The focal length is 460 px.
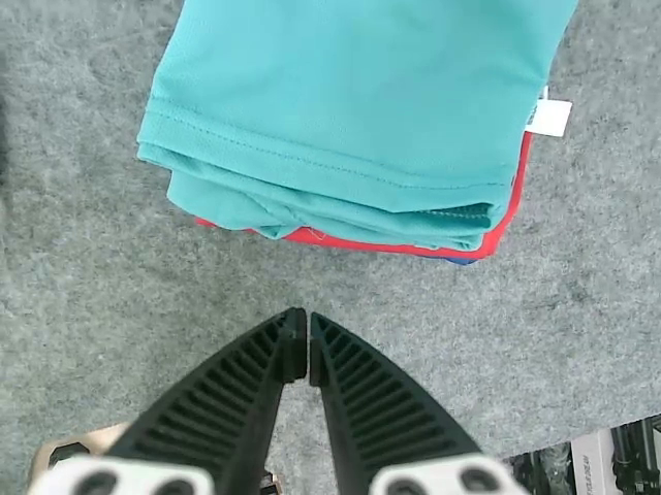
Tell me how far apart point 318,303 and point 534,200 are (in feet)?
0.459

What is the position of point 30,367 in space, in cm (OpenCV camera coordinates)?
(-16.9, 6.5, 25.4)

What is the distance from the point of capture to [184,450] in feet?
0.263

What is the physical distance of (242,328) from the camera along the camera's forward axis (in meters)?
0.265

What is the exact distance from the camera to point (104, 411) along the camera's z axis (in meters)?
0.265

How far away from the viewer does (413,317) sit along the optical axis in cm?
27.9

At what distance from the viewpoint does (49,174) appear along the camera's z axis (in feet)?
0.766

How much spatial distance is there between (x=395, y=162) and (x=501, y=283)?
0.141 meters

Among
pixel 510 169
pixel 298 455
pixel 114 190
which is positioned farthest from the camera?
pixel 298 455

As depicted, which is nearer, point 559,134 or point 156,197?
point 559,134

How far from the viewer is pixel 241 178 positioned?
0.183m

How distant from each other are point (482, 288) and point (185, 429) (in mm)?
227

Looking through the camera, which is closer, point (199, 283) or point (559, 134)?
point (559, 134)

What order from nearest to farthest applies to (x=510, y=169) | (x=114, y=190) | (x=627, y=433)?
(x=510, y=169) → (x=114, y=190) → (x=627, y=433)

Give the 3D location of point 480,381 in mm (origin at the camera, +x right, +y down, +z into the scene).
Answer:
(89, 84, 295)

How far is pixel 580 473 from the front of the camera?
129.5 centimetres

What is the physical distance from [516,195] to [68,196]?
0.709 ft

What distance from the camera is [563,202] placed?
0.276m

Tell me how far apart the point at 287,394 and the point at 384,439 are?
0.204m

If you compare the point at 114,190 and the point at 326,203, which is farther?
the point at 114,190

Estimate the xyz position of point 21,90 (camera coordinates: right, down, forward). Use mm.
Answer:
(-153, -76, 223)

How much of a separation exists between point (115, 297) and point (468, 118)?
0.200m

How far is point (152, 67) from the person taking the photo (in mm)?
229
